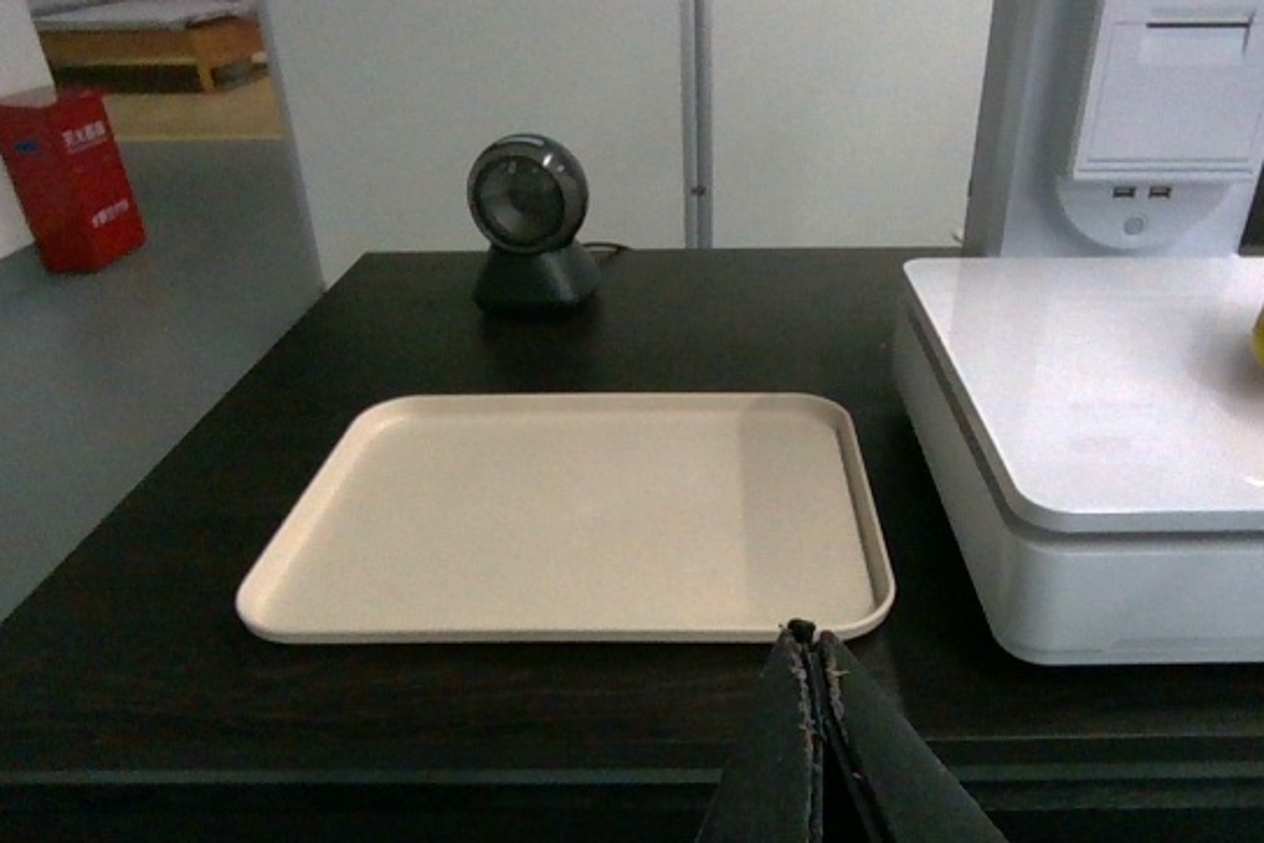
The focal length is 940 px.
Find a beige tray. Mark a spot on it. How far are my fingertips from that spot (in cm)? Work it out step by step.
Where the fingertips would meet: pixel (802, 653), depth ≈ 10.0 cm
Beige tray: pixel (568, 514), depth ≈ 50.4 cm
Forward = object depth - fingertip depth = 50.4 - 10.0 = 40.4 cm
Right of the fingertips ≈ -9.1 cm
Down from the fingertips ≈ 1.7 cm
Straight-line distance = sqrt(forward^2 + right^2 + down^2) = sqrt(40.4^2 + (-9.1)^2 + 1.7^2) = 41.4 cm
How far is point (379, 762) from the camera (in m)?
0.379
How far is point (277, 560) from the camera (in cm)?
45.8
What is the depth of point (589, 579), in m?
0.456
